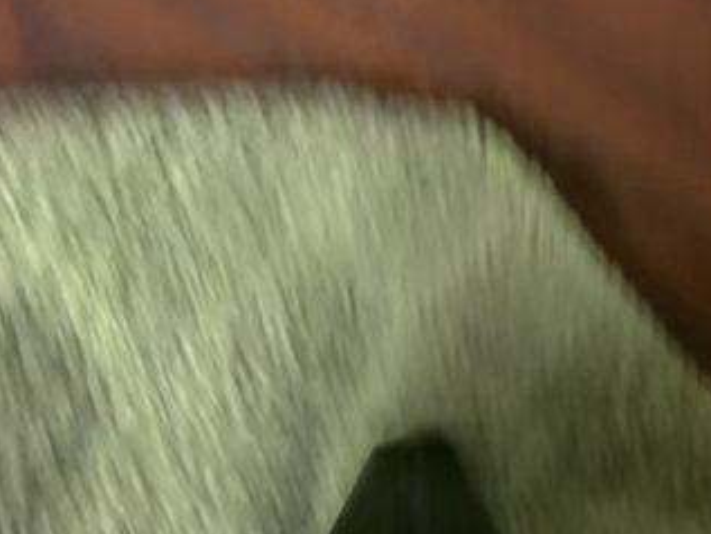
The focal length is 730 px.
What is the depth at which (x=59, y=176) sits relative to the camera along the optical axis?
0.11 meters

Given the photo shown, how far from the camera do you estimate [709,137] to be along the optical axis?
9.7 cm

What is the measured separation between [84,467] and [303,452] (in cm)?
3.2

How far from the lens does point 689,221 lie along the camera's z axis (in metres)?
0.10

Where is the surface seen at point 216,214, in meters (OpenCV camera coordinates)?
(-0.020, -0.008, 0.106)

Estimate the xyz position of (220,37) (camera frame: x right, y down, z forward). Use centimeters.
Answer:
(-1.9, -3.3, 10.5)

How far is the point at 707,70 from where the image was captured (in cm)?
9.6

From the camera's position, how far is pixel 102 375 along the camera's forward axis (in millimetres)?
108

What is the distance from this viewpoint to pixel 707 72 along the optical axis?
0.316ft

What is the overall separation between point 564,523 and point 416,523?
3.3cm

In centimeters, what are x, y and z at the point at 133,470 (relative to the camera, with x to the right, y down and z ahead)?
(-3.1, 2.9, 10.6)

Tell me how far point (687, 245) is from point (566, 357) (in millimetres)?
24

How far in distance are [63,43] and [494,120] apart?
2.51 inches

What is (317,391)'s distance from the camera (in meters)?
0.10

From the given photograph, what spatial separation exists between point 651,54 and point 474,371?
5.0 centimetres

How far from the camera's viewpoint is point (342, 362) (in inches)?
3.98

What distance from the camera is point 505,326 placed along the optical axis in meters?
0.10

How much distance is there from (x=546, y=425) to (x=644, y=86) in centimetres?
4.8
